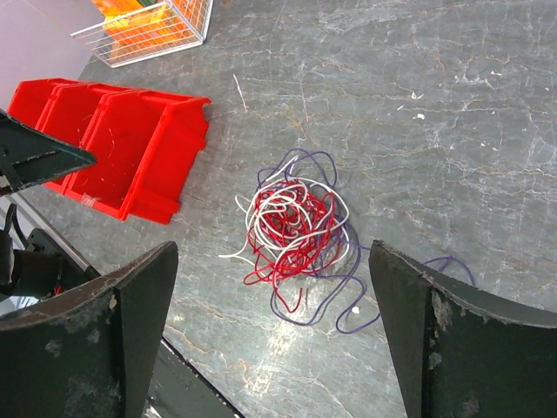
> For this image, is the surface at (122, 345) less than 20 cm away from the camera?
yes
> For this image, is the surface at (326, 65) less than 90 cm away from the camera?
yes
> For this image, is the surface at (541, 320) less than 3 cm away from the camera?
no
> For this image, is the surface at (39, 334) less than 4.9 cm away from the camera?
no
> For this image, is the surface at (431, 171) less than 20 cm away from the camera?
no
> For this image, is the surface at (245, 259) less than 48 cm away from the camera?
yes
